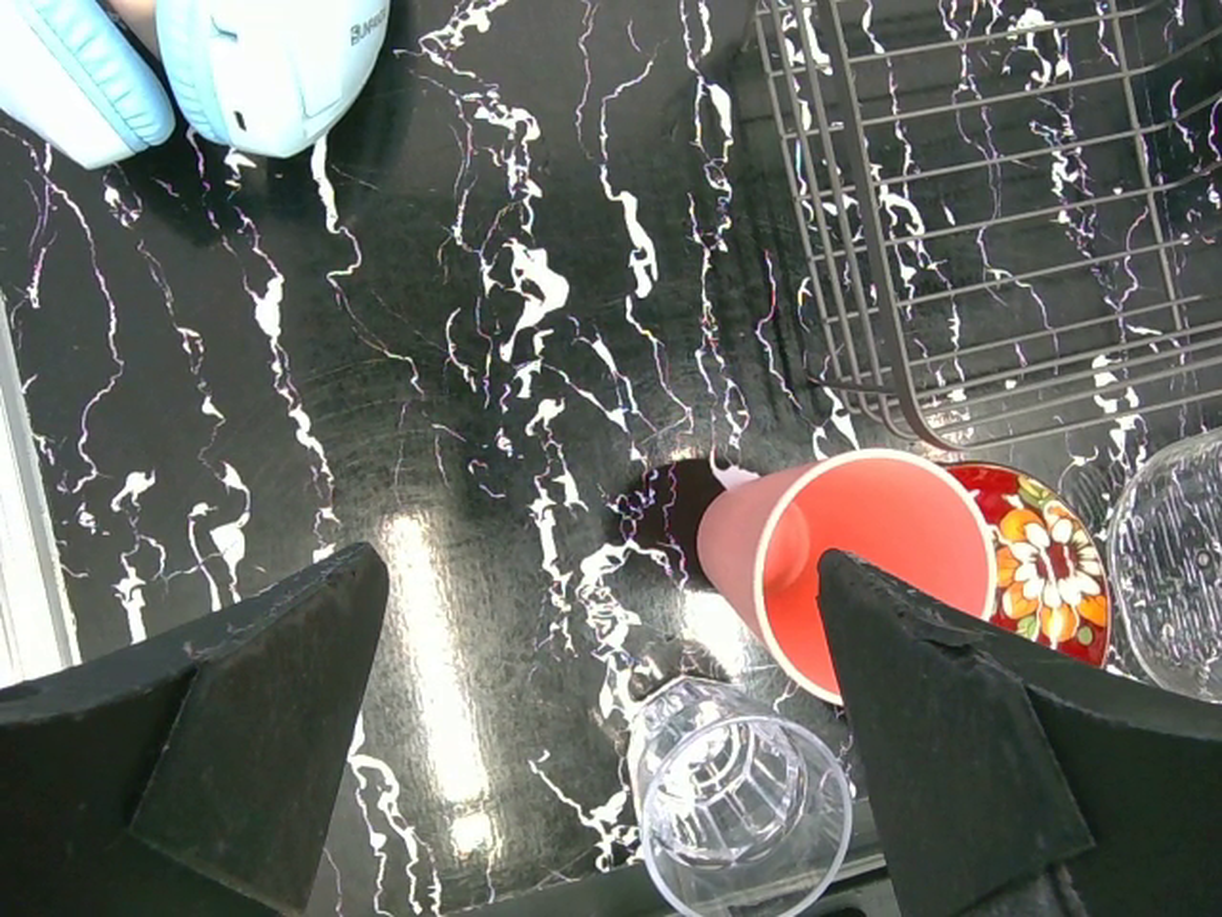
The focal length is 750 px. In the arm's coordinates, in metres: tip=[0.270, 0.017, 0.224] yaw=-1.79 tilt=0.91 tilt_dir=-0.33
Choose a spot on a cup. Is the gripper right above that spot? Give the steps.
Cup: at (888, 507)
Where the gripper would land: (548, 519)
Error right in the picture ≈ 0.126 m
Error up in the picture ≈ 0.009 m
Picture right, in the arm's axes = (cos(yaw), sin(yaw)) = (cos(-1.79), sin(-1.79)) = (-0.217, -0.976)
Picture up, in the arm's axes = (-sin(yaw), cos(yaw)) = (0.976, -0.217)
Move = error right × picture right + error up × picture up = 0.126 × (-0.217, -0.976) + 0.009 × (0.976, -0.217) = (-0.019, -0.125) m
New position = tip + move = (0.270, 0.017) + (-0.019, -0.125) = (0.251, -0.108) m
Distance to move = √((-0.019)² + (-0.125)²) = 0.126 m
Lined up (within 0.02 m)? 0.126 ≥ 0.02, so no
